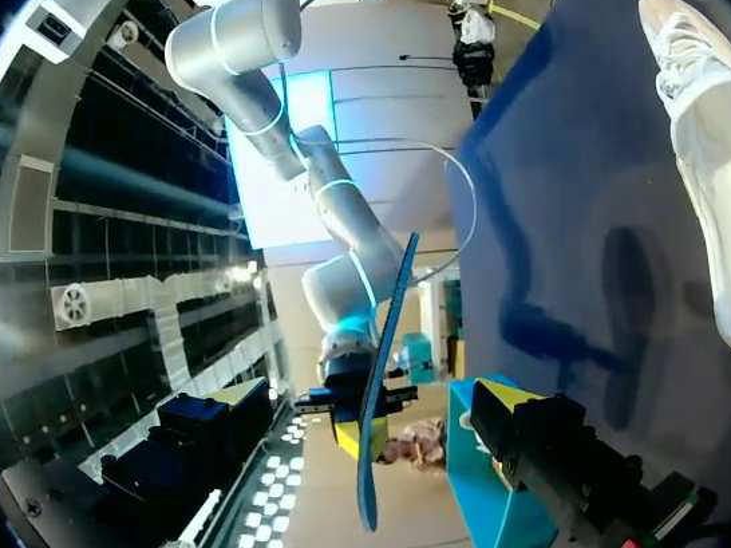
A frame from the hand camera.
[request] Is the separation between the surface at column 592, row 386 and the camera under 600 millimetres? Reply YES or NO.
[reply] YES
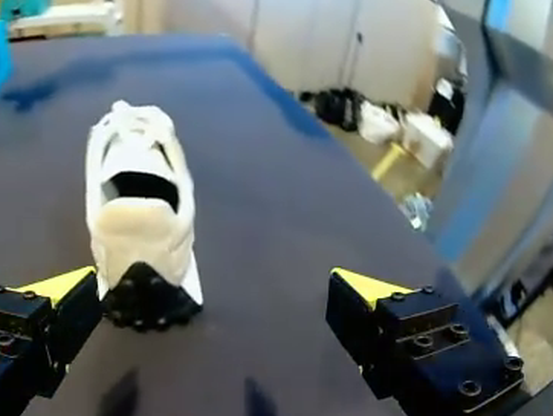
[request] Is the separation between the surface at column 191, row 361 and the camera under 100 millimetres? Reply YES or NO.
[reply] NO
